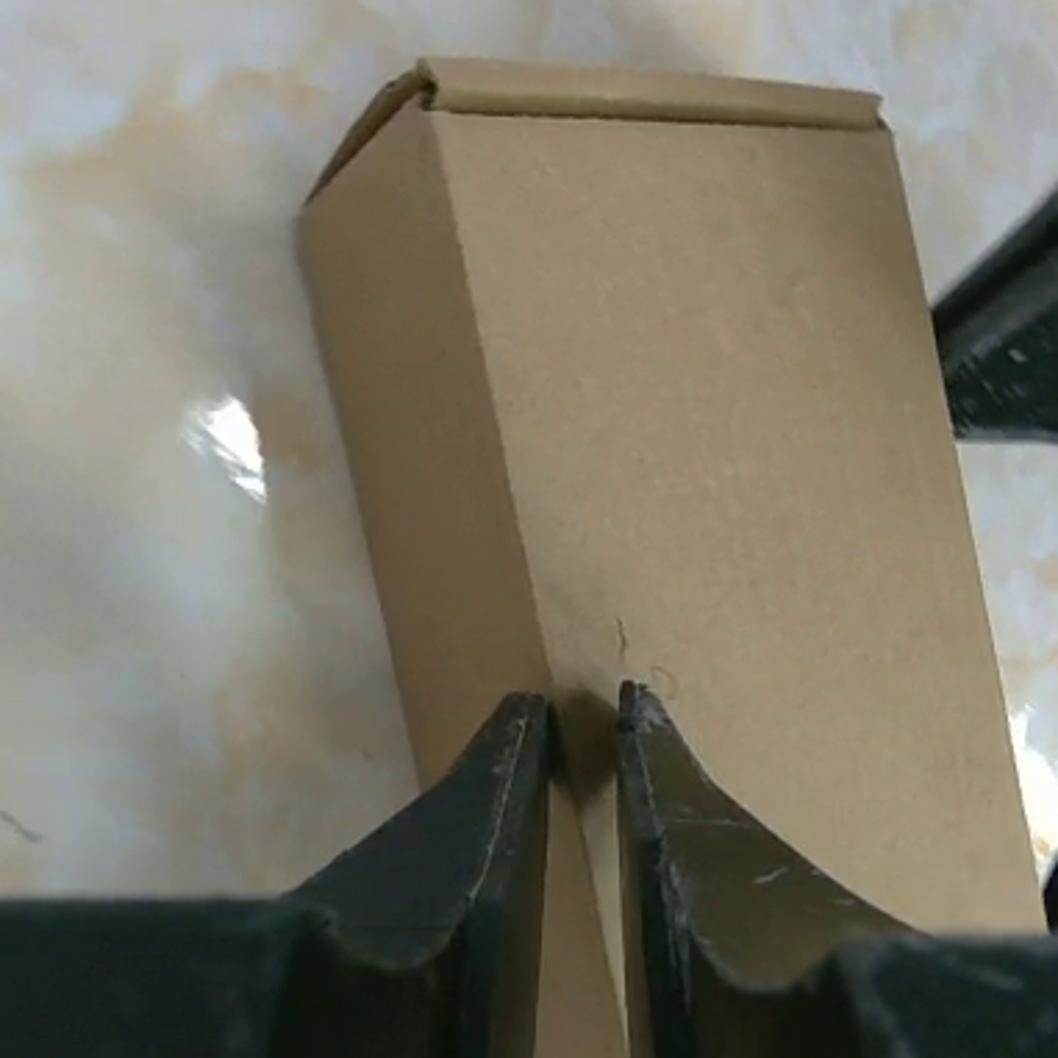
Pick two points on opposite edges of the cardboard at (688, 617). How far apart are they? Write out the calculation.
Real size ≈ 9.9 cm
Edge pixels: (402, 679), (972, 557)
Apparent size = √((972 − 402)² + (679 − 557)²) = 583 px
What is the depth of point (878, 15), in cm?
27.1
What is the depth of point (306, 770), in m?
0.179
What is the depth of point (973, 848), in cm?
18.1
